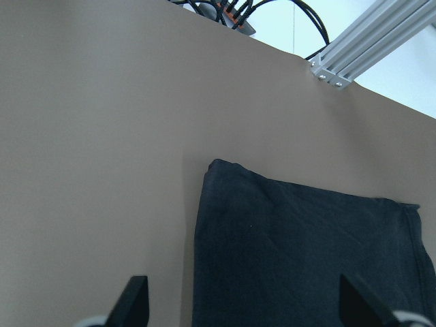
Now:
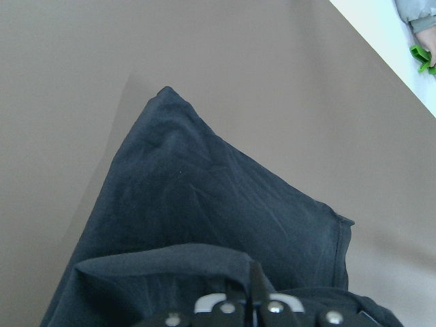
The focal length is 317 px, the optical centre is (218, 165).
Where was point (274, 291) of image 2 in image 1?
on the gripper
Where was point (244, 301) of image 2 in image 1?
on the gripper
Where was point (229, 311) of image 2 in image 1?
out of view
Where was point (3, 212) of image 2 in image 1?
out of view
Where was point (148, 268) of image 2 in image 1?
out of view
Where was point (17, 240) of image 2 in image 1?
out of view
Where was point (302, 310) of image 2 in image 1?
on the gripper
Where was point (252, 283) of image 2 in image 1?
on the gripper
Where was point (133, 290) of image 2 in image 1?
out of view
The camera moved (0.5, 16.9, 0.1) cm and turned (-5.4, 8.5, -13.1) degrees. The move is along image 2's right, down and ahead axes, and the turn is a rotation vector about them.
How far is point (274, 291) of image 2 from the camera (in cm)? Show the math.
Same point in image 1: it moves with the camera, so can't triangulate
Estimated depth ~ 12.3 cm
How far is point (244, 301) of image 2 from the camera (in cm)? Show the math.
Same point in image 1: it moves with the camera, so can't triangulate
Estimated depth ~ 10.8 cm
